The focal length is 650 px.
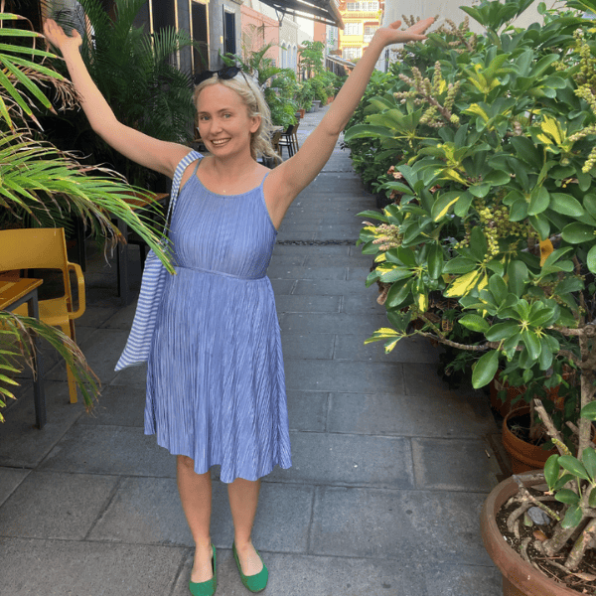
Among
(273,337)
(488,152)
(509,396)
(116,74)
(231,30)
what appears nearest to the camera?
(488,152)

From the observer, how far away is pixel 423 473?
3.06m

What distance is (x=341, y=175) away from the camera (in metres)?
12.8

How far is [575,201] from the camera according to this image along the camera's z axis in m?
1.29

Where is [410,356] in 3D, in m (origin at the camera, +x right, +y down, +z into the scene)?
(0.76, 0.39, 4.42)

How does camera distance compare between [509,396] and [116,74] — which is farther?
[116,74]

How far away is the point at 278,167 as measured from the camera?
208 cm

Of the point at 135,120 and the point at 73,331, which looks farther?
the point at 135,120

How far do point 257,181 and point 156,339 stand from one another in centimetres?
63

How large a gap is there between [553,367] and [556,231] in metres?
0.96

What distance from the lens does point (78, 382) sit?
202cm

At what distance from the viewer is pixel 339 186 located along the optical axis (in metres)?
11.5

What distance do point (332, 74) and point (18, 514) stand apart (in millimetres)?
31337

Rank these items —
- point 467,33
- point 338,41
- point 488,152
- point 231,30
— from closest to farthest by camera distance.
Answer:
point 488,152 < point 467,33 < point 231,30 < point 338,41

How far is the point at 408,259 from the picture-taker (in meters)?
1.56

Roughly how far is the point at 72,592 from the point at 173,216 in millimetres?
1390

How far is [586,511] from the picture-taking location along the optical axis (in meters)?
1.85

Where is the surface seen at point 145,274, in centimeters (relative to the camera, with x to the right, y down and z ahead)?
(-51, -8, 217)

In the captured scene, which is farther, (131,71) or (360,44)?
(360,44)

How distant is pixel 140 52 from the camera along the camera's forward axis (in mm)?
6020

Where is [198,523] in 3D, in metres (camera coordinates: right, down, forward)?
(-0.36, 0.82, 2.35)

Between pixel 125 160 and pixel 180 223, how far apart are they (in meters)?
4.64

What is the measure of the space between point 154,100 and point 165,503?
14.6 ft
